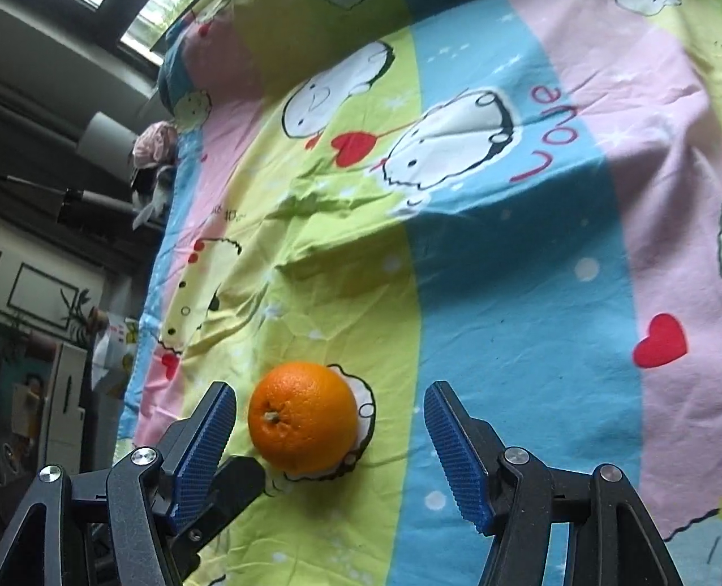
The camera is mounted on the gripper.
The real-world distance between point (237, 364) and point (477, 321) is approximately 17 centimeters.
Point (541, 381) lies at roughly 15 centimeters from the camera.
Point (208, 335) sits 29 centimeters from the camera.
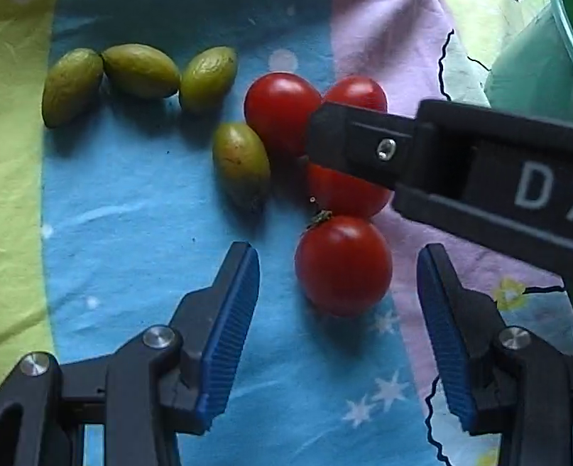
The real-world distance between point (48, 405) and point (554, 87) is approximately 20 centimeters.
Point (257, 266) lies at roughly 12 centimeters from the camera.
Point (554, 87) sits 15 centimeters from the camera.
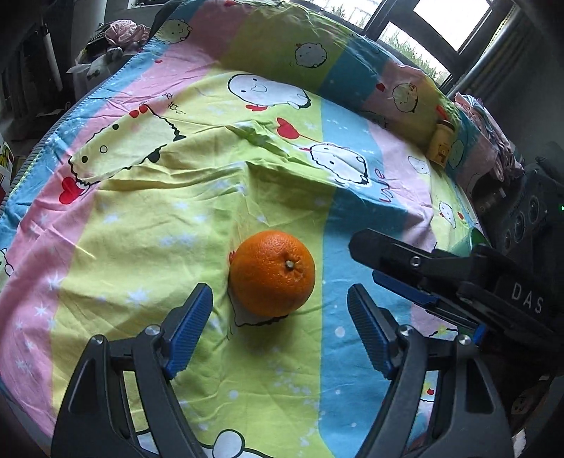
The real-world distance between point (262, 179) and point (313, 403) is approximately 21 centimeters.
Point (156, 73) lies at roughly 27 centimeters from the camera.
Point (313, 403) sits 13 centimeters from the camera.
